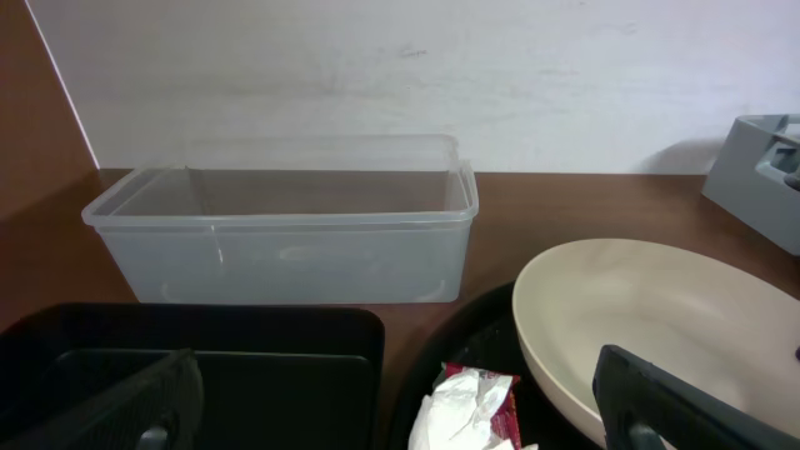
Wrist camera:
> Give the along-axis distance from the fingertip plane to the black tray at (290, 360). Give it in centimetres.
15.8 cm
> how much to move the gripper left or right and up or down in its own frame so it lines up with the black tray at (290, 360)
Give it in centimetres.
left: 8.3 cm and down: 15.3 cm
